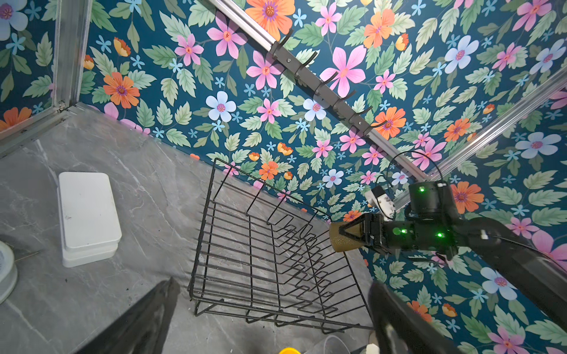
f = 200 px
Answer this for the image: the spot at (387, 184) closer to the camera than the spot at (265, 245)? no
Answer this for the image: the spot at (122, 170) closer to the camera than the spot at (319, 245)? yes
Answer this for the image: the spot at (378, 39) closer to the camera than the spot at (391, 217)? no
